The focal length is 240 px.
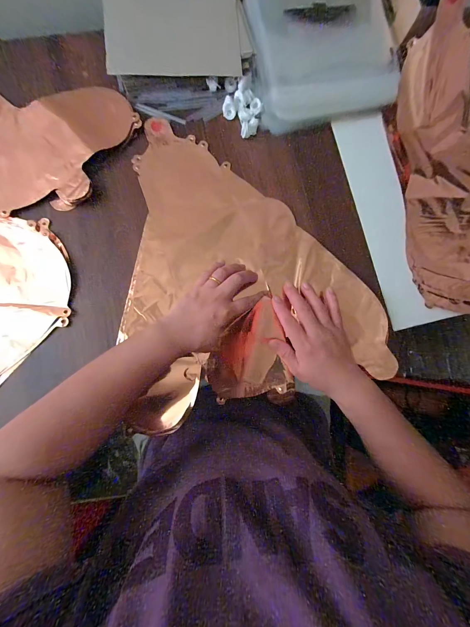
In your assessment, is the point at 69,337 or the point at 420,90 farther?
the point at 420,90

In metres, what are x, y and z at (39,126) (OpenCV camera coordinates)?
(-0.287, -0.274, 0.346)

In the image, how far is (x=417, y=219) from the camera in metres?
0.372

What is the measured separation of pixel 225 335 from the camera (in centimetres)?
29.6

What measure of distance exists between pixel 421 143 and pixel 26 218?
61.1 centimetres

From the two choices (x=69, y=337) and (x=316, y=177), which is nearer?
(x=69, y=337)

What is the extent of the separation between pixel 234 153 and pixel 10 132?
32.9cm

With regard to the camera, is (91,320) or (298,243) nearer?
(91,320)

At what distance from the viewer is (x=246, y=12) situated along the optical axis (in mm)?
361

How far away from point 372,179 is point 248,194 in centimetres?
20.5

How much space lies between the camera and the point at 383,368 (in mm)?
336

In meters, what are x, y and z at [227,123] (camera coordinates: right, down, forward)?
(-0.012, -0.297, 0.368)

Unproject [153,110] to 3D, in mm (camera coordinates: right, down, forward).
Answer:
(-124, -310, 359)

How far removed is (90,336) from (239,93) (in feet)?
1.388

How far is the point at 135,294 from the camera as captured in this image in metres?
0.330

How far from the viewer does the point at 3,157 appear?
1.105 feet

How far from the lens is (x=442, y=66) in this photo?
1.162ft

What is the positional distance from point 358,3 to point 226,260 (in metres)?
0.441

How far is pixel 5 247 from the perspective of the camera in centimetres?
31.6

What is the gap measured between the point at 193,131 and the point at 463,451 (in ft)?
3.244

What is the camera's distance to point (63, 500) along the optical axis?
0.665 ft
